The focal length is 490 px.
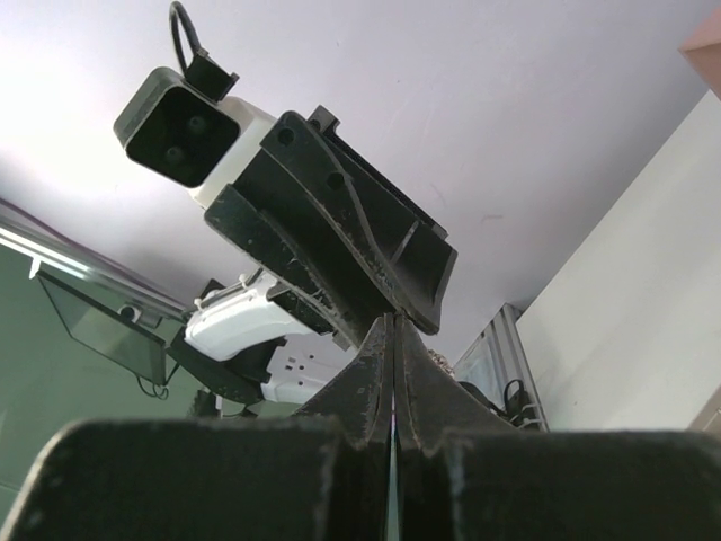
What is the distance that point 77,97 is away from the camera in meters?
0.747

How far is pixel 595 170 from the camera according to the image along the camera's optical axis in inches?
28.18

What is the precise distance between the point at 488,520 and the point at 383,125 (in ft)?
2.395

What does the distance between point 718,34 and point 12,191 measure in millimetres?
961

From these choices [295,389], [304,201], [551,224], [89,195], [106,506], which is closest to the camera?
[106,506]

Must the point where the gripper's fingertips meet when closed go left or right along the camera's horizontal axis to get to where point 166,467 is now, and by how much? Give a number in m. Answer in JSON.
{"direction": "left", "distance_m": 0.023}

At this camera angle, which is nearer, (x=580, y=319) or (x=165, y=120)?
(x=165, y=120)

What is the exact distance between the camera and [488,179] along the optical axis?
742 millimetres

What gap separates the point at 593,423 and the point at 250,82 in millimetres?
636

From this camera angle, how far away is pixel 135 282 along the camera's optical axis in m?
0.877

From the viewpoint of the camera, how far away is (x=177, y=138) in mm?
233

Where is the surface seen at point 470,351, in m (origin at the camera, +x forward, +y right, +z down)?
(0.882, 0.204, 0.148)

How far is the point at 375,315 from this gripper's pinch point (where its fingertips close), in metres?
0.039

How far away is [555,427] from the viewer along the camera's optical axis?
0.571 metres

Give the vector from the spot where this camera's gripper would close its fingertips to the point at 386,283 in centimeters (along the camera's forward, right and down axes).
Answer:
(3.3, 0.0, -1.2)

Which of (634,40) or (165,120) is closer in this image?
(165,120)

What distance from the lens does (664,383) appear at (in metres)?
0.450

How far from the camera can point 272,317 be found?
1.411ft

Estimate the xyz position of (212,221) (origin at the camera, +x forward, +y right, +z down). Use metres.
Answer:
(0.224, -0.066, -0.022)

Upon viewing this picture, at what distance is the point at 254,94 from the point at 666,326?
0.618 metres

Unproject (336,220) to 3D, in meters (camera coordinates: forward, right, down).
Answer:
(0.201, -0.009, -0.021)

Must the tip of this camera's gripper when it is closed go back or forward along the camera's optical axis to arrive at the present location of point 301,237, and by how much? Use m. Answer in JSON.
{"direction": "forward", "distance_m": 0.059}

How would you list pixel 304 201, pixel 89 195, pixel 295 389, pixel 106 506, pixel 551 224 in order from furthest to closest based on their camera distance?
pixel 89 195, pixel 551 224, pixel 295 389, pixel 304 201, pixel 106 506

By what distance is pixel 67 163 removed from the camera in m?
0.801

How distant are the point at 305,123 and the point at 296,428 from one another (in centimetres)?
19.9

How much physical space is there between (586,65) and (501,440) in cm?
75.0
